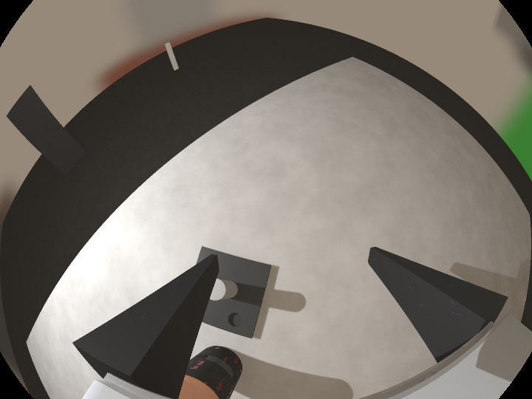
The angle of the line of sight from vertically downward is 27 deg.
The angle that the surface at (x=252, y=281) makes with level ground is 0 deg.
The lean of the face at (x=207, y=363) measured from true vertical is 0 deg.
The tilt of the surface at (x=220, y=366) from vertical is 0 deg.
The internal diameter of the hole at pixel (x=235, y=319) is 2 cm.
